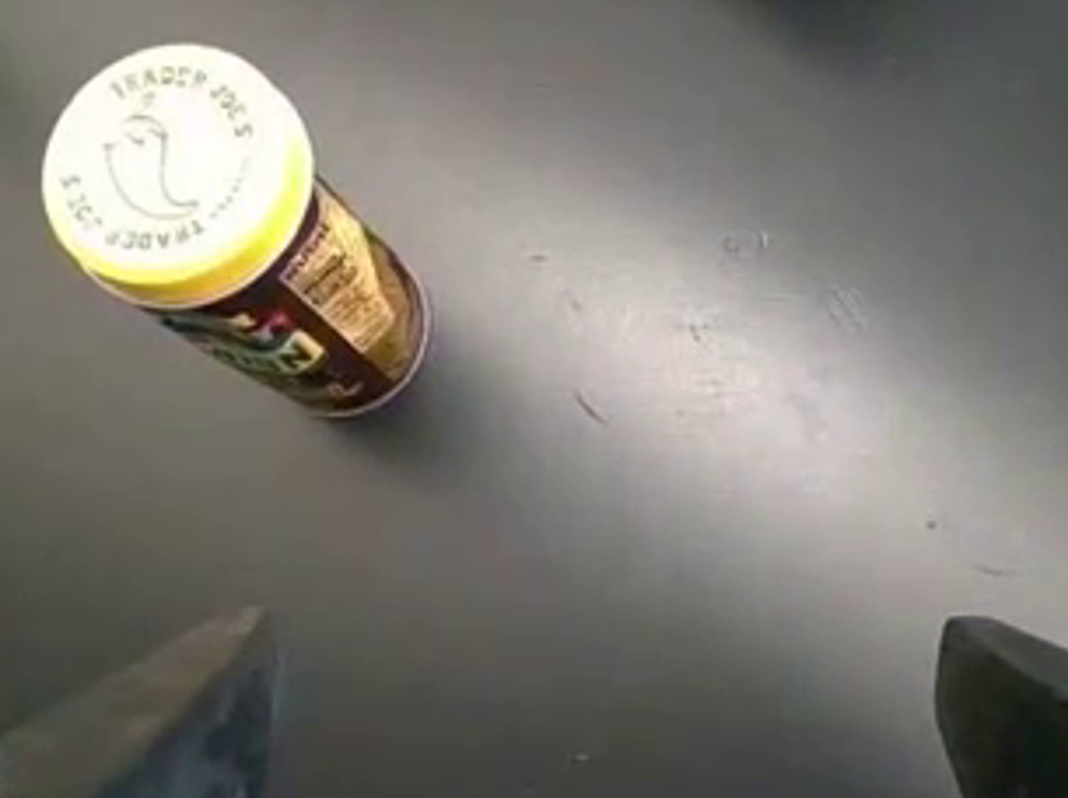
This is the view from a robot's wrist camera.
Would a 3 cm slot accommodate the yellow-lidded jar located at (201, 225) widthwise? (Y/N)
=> N
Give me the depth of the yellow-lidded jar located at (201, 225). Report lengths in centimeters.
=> Close to 21 cm.
